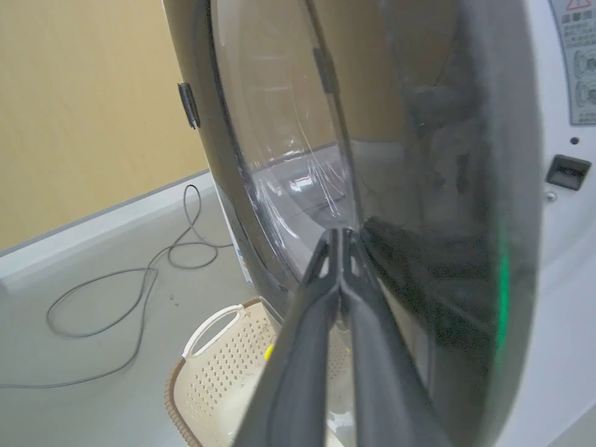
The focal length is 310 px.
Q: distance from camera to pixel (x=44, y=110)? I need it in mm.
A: 834 mm
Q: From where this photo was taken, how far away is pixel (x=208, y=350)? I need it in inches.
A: 21.0 in
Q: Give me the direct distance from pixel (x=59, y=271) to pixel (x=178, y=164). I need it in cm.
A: 48.6 cm
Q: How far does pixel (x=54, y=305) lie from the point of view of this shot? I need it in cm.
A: 80.1 cm
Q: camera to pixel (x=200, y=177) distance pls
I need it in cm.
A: 124.0 cm
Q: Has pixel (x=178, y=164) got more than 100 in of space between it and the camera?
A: no
